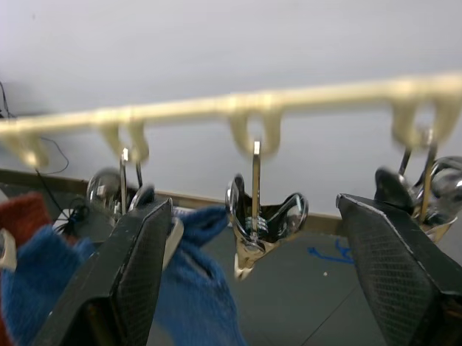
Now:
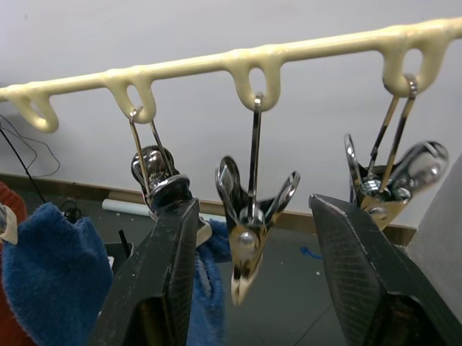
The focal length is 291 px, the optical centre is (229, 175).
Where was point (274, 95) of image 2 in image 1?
moved
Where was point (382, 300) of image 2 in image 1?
on the gripper
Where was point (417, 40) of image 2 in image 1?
moved
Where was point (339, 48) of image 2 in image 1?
moved
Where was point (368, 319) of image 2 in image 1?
on the gripper
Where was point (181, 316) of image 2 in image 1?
on the gripper
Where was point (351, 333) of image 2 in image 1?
on the gripper
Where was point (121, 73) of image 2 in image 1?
moved
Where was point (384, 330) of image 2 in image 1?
on the gripper
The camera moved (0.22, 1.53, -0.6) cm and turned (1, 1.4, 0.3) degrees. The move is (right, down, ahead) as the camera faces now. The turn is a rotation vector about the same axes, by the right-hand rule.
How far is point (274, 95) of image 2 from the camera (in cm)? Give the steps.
Same point in image 1: it moved, so can't triangulate
Depth ≈ 12.5 cm
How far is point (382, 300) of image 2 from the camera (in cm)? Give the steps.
Same point in image 1: it moves with the camera, so can't triangulate
Depth ≈ 6.0 cm
